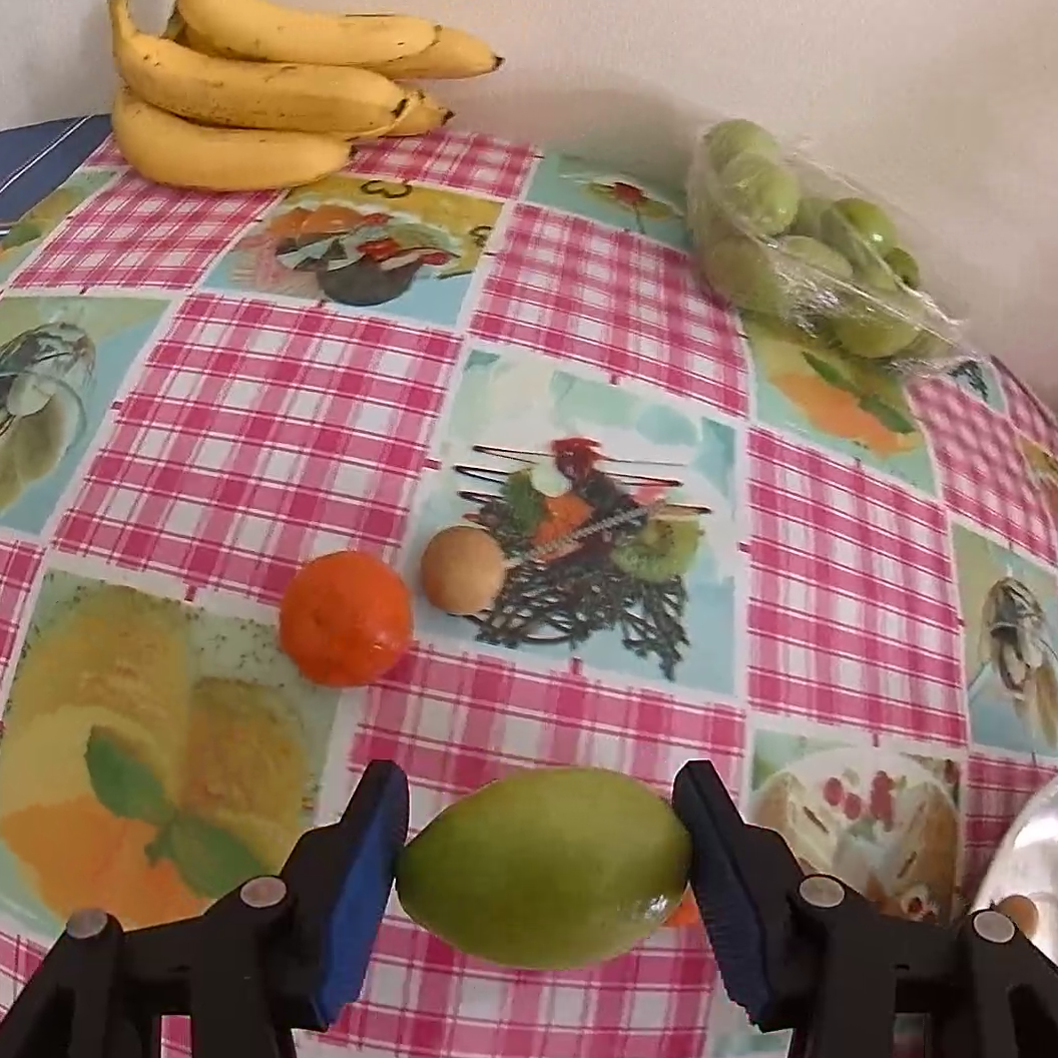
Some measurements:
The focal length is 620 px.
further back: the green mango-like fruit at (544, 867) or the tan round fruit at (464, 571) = the tan round fruit
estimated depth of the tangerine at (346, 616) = 6.0 inches
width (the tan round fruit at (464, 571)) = 1.0 inches
